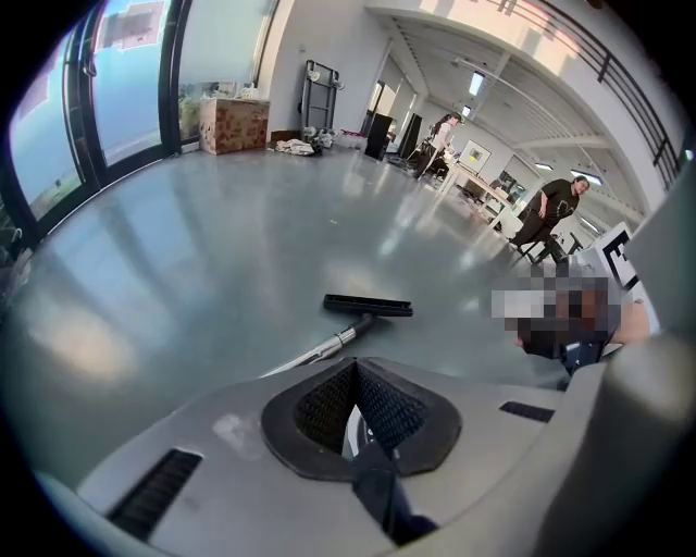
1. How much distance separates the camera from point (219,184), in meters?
0.717 m from the camera.
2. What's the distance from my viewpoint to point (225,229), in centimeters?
I'd estimate 53.4 cm.
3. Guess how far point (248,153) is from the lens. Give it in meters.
Approximately 1.139 m.
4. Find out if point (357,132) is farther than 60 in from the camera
Yes
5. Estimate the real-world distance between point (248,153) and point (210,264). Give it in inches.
Approximately 54.7 in.
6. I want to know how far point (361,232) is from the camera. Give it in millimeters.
Around 758 mm.
